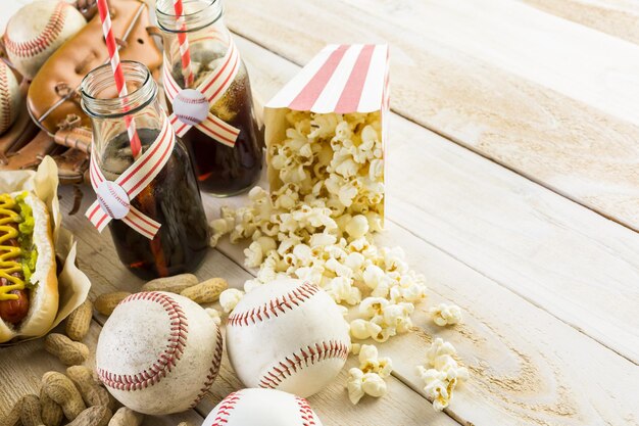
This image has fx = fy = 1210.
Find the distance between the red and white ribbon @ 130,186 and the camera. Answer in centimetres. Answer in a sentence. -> From where the picture was taken, the red and white ribbon @ 130,186 is about 74.3cm away.
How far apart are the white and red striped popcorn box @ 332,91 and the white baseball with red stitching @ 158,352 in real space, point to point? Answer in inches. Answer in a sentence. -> Taking depth into account, the white and red striped popcorn box @ 332,91 and the white baseball with red stitching @ 158,352 are 8.6in apart.
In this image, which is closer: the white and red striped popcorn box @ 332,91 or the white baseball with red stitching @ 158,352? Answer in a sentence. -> Between the white baseball with red stitching @ 158,352 and the white and red striped popcorn box @ 332,91, the nearer to the camera turns out to be the white baseball with red stitching.
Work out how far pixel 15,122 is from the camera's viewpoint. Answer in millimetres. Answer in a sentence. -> In this image, the depth of pixel 15,122 is roughly 927mm.
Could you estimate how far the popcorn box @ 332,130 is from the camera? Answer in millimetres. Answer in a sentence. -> The distance between the lens and the popcorn box @ 332,130 is 823mm.
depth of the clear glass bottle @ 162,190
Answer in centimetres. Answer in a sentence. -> Looking through the camera, the clear glass bottle @ 162,190 is about 76.4cm away.
